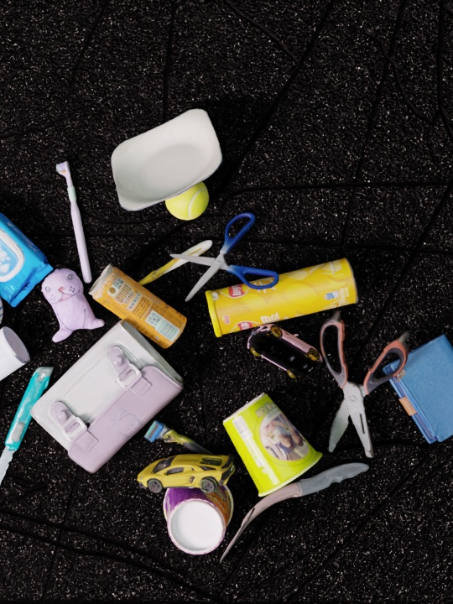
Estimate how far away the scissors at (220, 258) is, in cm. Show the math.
Edges: (170, 256), (254, 222)
True size across the view ≈ 13.4 cm
Size in pixels = sqrt((254 - 170)^2 + (256 - 222)^2) = 91 px
Focal length ≈ 770 px
Distance from the camera = focal length * true size / size in pixels = 770 * 13.4 / 91 = 113.4 cm
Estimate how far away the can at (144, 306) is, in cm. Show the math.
Edges: (97, 278), (179, 336)
True size across the view ≈ 15.1 cm
Size in pixels = sqrt((179 - 97)^2 + (336 - 278)^2) = 100 px
Distance from the camera = focal length * true size / size in pixels = 770 * 15.1 / 100 = 116.3 cm
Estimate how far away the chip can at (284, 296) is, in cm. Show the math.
Edges: (209, 315), (354, 278)
True size across the view ≈ 22.1 cm
Size in pixels = sqrt((354 - 209)^2 + (315 - 278)^2) = 150 px
Distance from the camera = focal length * true size / size in pixels = 770 * 22.1 / 150 = 113.4 cm
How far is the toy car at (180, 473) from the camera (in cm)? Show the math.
Edges: (138, 474), (234, 472)
True size across the view ≈ 14.4 cm
Size in pixels = sqrt((234 - 138)^2 + (474 - 472)^2) = 96 px
Distance from the camera = focal length * true size / size in pixels = 770 * 14.4 / 96 = 115.5 cm
